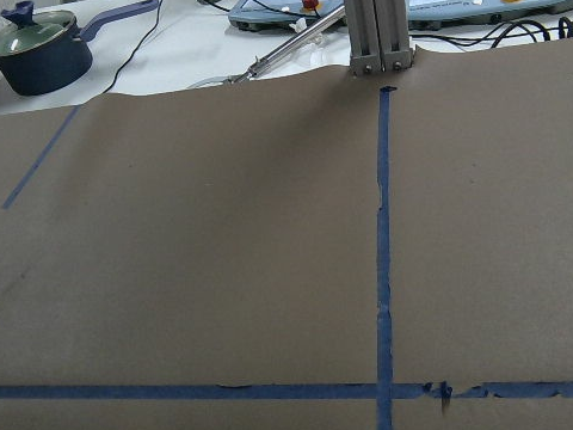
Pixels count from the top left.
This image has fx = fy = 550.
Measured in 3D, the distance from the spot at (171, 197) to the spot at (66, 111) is 11.0 inches.
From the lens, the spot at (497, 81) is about 21.4 inches away.
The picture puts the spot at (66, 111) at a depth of 28.5 inches.
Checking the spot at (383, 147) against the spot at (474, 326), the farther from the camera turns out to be the spot at (383, 147).
